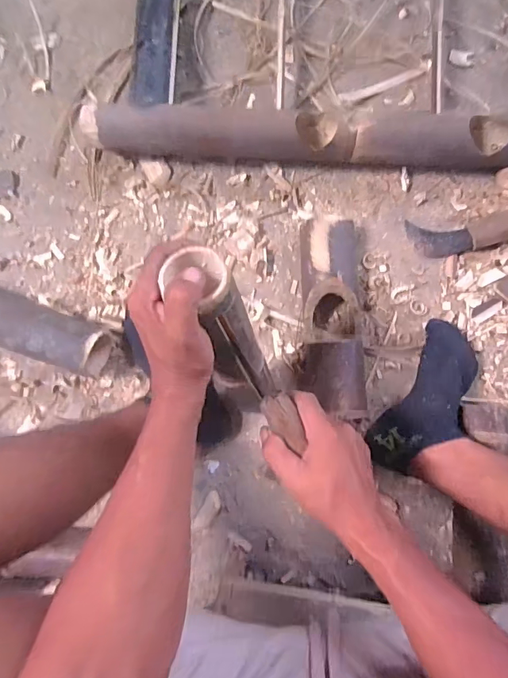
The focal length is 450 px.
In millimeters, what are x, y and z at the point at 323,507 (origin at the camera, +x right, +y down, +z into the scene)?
(64, 150, 396)

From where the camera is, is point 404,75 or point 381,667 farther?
point 404,75

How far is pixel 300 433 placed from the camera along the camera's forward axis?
0.42m

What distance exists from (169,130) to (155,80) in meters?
0.07

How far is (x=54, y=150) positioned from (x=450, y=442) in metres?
0.71

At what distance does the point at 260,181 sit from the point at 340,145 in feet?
0.45

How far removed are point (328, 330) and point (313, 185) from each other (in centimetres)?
22.6

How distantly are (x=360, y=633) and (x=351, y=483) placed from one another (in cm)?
15.4

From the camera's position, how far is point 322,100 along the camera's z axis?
0.69 metres

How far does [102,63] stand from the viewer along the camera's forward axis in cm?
73.9

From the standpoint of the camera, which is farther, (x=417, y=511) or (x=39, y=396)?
(x=39, y=396)

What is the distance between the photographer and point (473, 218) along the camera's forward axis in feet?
2.09

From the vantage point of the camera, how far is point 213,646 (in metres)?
0.40

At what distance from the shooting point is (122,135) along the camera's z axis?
2.094 ft

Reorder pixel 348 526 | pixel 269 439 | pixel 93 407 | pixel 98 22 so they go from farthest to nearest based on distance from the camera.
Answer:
pixel 98 22 → pixel 93 407 → pixel 269 439 → pixel 348 526

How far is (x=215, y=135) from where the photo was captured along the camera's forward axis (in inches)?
26.48

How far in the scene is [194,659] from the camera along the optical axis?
38.7 centimetres

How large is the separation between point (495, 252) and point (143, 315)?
0.53 m

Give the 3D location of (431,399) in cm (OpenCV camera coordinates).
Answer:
(22.5, 7.5, 53.8)

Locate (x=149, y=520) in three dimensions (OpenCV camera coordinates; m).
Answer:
(-0.074, 0.132, 0.338)

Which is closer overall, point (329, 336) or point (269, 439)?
point (269, 439)

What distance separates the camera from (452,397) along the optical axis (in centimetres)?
54.0

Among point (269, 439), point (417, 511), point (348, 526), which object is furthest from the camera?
point (417, 511)
